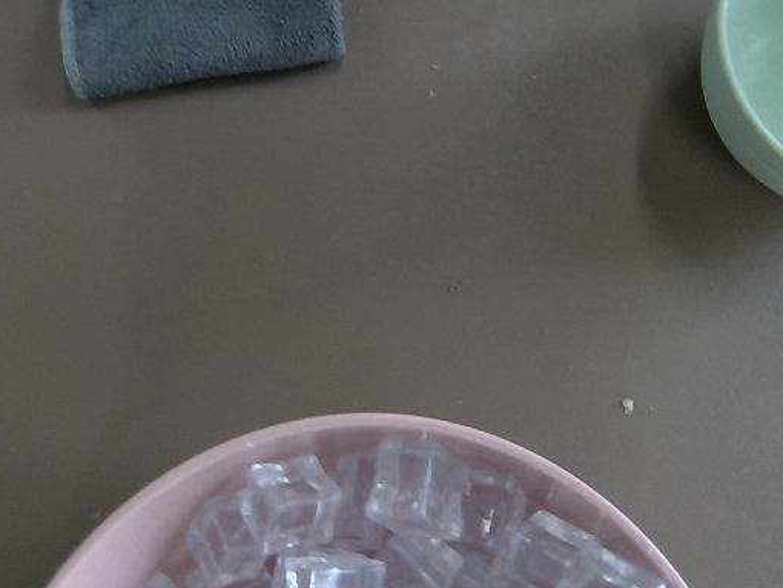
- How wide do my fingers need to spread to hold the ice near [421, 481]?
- about 2.5 centimetres
